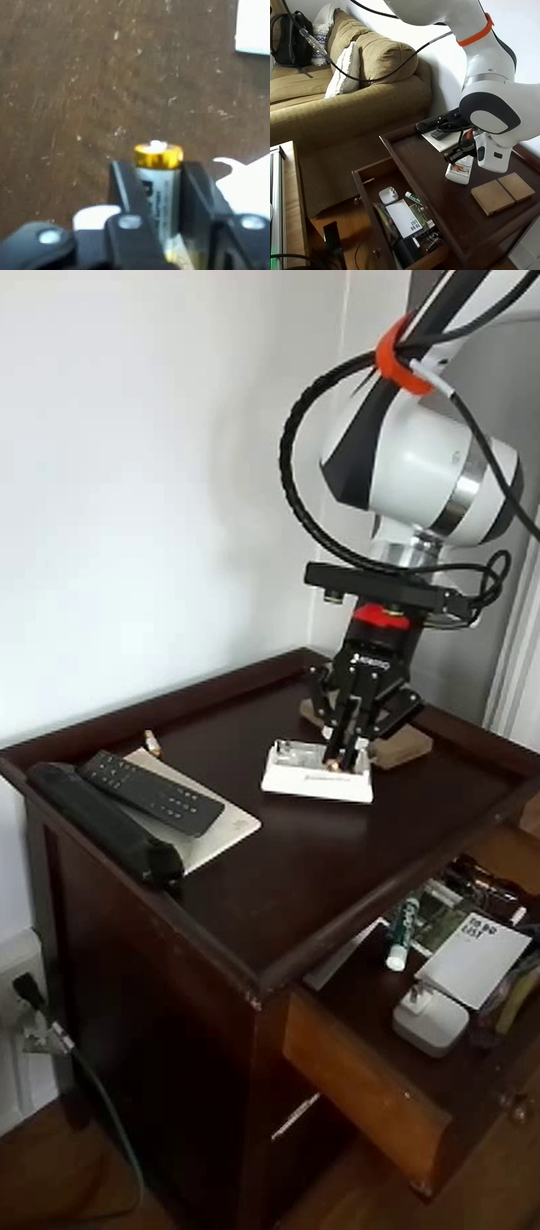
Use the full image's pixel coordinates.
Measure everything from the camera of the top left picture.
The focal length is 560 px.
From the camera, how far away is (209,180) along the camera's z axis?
15.7cm

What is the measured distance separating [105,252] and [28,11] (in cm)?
15.5

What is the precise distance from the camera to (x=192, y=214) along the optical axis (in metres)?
0.150

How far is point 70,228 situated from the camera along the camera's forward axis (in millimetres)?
228

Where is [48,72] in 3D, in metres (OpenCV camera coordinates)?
(-0.038, -0.028, 0.243)

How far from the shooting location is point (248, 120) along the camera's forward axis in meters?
0.247

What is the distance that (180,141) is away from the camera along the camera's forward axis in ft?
0.794

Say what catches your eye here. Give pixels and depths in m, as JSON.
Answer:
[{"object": "battery", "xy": [159, 184], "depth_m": 0.165}]

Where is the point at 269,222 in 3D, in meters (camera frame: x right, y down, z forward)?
(0.031, 0.020, 0.136)

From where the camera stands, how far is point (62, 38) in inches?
9.75

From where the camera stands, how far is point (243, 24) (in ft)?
0.843

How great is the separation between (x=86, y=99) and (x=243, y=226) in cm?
12.5

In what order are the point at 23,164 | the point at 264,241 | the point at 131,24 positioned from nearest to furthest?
the point at 264,241
the point at 23,164
the point at 131,24

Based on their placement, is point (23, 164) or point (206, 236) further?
point (23, 164)

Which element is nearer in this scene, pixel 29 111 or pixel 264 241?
pixel 264 241

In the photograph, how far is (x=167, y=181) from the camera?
0.543 ft

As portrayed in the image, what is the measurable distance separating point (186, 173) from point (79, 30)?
0.368ft

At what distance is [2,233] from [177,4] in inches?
5.06
